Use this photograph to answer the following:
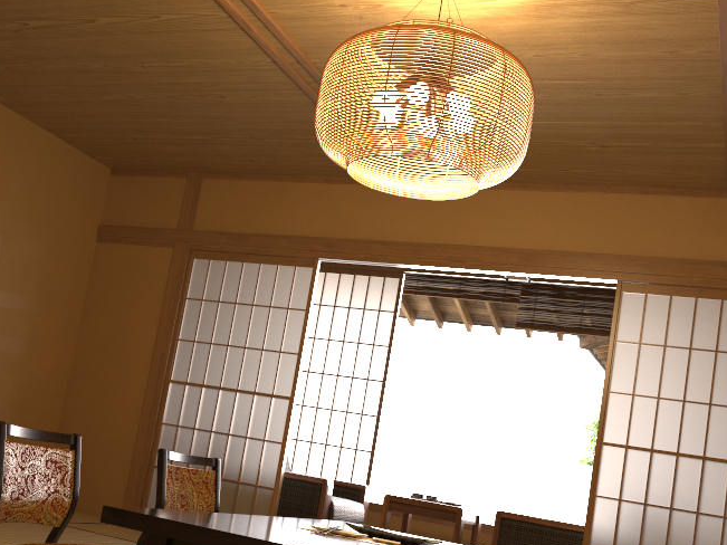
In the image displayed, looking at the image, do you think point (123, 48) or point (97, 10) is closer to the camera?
point (97, 10)

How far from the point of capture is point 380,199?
6.49m

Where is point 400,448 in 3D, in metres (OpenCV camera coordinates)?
(0.52, 2.51, 14.10)

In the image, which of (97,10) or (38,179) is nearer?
(97,10)

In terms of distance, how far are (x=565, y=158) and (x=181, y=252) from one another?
2.75 metres

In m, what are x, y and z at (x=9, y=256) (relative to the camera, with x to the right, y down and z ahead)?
(-2.32, -0.11, 6.36)

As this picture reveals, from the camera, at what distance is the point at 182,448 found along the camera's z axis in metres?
10.2

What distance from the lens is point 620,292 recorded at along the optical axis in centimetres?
583

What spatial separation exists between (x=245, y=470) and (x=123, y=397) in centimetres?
278

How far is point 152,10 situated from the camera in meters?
4.56

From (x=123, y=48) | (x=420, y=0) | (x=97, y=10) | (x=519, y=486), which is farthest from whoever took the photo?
(x=519, y=486)

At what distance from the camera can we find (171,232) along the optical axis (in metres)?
6.98

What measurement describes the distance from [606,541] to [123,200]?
4.66m

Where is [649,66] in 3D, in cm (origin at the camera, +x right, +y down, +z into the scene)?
(121, -87, 440)

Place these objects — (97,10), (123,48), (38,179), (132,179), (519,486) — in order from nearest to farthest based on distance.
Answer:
(97,10)
(123,48)
(38,179)
(132,179)
(519,486)

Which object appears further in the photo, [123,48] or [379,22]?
[123,48]

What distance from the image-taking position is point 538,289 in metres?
7.78

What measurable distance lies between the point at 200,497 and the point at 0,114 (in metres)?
3.02

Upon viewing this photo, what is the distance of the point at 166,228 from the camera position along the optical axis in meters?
7.02

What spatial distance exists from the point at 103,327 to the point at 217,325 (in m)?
2.99

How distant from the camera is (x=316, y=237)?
6562mm

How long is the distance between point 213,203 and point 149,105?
48.5 inches

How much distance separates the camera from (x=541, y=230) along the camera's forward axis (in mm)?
6068
